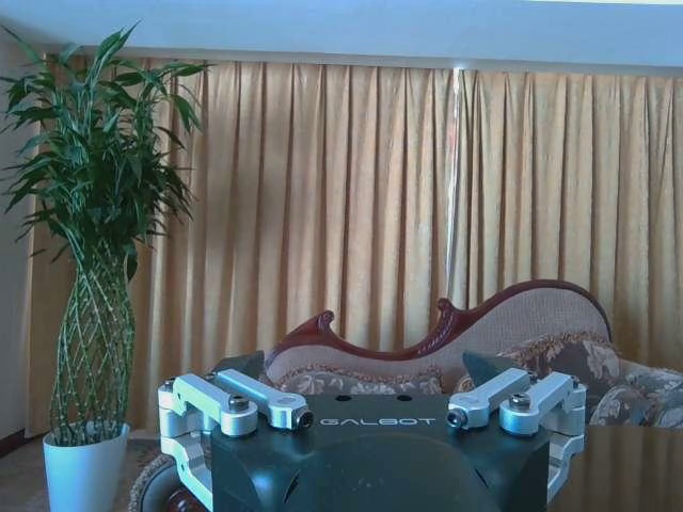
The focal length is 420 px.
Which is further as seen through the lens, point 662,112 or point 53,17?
point 662,112

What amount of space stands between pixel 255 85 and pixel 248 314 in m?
1.398

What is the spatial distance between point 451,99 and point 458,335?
4.823ft

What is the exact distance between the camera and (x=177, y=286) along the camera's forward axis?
2.521 meters

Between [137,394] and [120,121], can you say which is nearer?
[120,121]

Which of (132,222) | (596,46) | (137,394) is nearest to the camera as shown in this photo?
(132,222)

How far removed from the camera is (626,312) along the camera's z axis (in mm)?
2571

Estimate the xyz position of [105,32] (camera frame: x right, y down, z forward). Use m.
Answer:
(-1.223, -1.179, 2.143)

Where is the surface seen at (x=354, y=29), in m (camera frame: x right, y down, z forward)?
(0.058, -1.140, 2.049)

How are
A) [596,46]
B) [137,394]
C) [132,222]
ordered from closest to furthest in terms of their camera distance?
[132,222] < [596,46] < [137,394]

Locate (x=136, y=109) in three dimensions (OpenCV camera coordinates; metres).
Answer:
(-0.935, -0.690, 1.889)

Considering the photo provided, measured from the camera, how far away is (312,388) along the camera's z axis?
168.9 cm

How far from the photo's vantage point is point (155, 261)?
251.3 centimetres

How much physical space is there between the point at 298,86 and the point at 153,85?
92.2 cm

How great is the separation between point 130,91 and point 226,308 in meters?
1.284

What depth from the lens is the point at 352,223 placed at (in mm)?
2551

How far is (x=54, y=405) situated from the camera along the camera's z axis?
1.775 m

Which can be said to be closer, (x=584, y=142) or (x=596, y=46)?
(x=596, y=46)

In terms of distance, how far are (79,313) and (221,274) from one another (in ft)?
2.801

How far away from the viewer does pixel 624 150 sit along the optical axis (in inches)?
102.87

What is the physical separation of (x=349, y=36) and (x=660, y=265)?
230.5 centimetres

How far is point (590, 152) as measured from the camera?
2.603 metres

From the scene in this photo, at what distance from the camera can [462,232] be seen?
2.558 m
